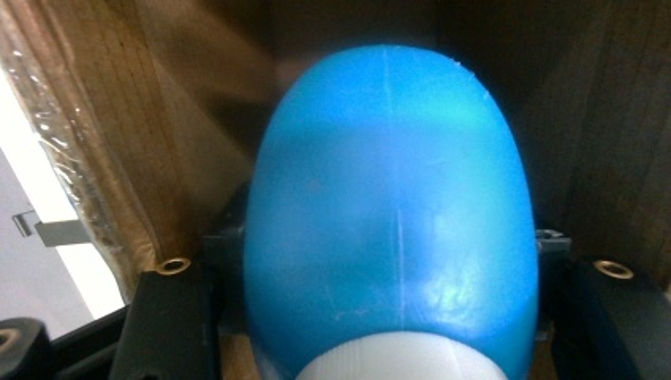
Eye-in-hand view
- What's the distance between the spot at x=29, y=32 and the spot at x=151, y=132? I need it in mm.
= 26
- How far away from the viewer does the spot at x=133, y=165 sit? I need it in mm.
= 62
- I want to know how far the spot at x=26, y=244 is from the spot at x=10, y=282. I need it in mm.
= 60
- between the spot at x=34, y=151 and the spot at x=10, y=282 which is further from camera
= spot at x=10, y=282
